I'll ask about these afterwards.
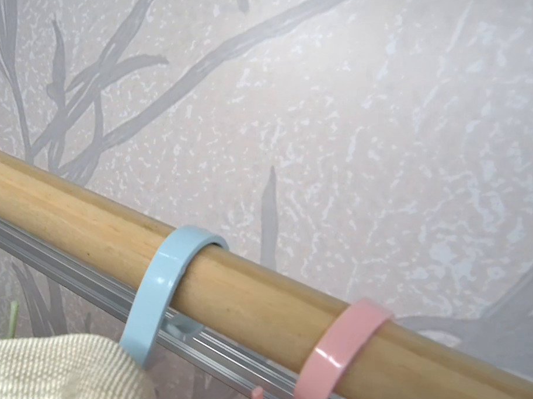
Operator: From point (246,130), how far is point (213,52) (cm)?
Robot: 9.2
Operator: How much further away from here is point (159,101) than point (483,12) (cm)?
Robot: 6.3
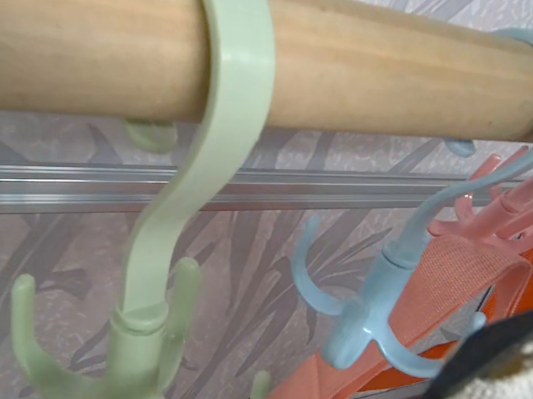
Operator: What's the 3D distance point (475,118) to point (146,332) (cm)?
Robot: 10.5
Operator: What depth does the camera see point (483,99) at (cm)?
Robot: 13.5
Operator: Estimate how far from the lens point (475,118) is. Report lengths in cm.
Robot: 13.7
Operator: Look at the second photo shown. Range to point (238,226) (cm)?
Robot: 53.6
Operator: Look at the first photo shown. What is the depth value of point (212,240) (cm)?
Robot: 15.5
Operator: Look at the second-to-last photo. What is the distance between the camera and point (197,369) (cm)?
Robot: 48.4
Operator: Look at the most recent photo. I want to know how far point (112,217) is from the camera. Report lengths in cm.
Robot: 45.9
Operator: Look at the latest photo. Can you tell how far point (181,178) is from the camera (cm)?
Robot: 9.7
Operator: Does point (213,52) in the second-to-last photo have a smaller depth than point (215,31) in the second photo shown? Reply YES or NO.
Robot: NO.
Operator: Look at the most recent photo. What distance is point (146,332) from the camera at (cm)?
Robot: 12.4
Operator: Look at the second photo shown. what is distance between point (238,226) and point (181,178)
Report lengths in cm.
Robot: 44.1
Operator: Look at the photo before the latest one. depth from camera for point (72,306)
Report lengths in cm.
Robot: 51.6
